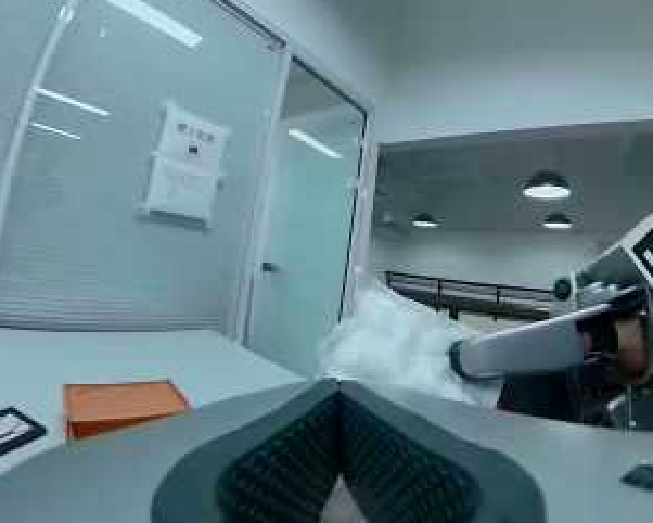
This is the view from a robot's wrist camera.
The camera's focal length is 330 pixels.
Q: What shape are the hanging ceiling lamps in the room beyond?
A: Dome-shaped
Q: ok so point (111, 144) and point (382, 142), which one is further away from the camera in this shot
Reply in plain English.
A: Point (382, 142) is farther.
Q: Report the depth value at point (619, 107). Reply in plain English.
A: Estimated at 1.37 m.
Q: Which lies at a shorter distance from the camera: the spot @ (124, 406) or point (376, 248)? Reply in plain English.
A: the spot @ (124, 406)
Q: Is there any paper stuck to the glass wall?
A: Yes, white paper notices
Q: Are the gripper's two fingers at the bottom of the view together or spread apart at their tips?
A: Together at the tips
